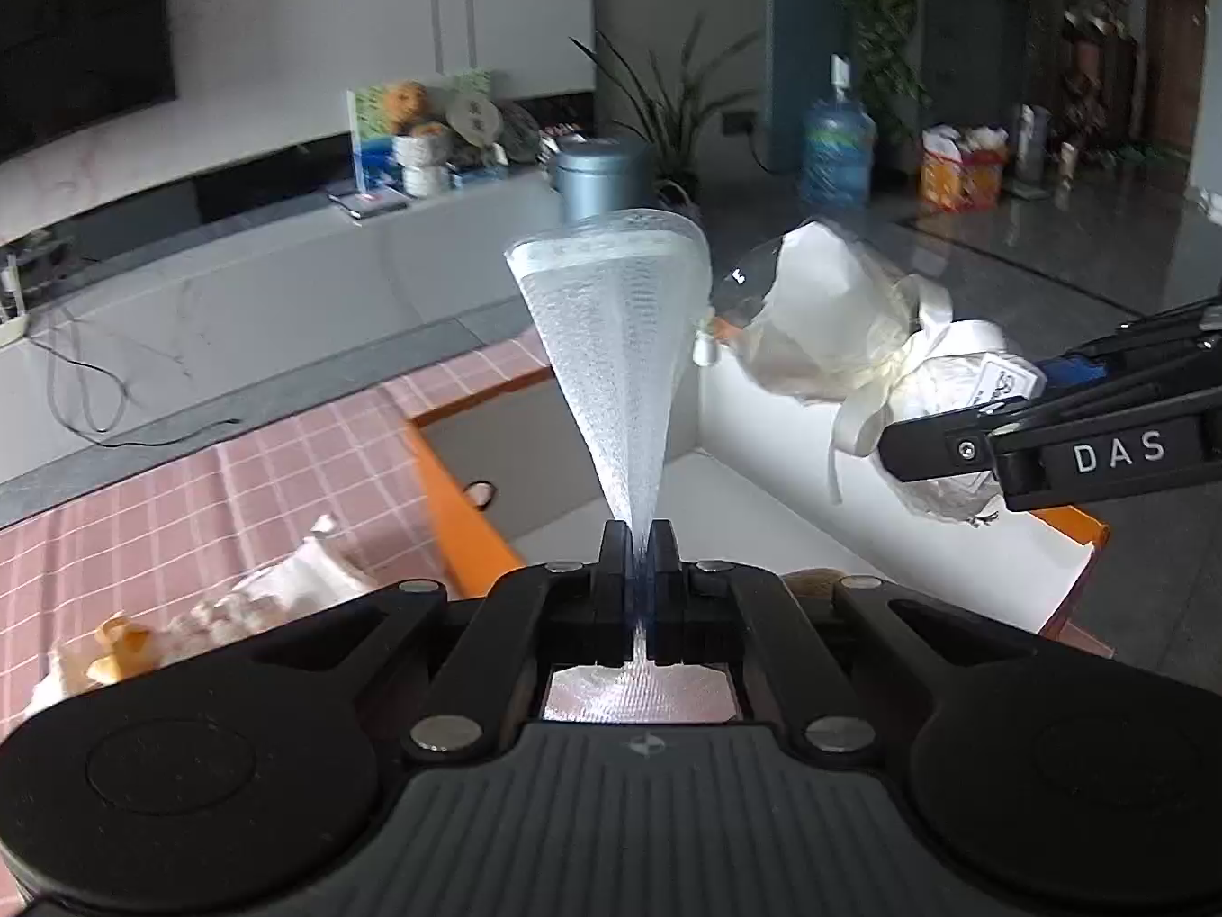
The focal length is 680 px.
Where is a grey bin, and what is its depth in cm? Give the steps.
Location: (599, 176)
Endpoints: (554, 185), (653, 165)
Size in the image = √((653 − 554)² + (185 − 165)²) = 101 px
Real size ≈ 24.7 cm
Depth = focal length × real size / size in the image = 680 × 24.7 / 101 = 166.3 cm
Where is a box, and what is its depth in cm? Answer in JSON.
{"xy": [744, 477], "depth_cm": 47.9}
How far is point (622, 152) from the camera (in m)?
1.575
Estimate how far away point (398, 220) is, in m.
1.506
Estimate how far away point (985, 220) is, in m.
2.418
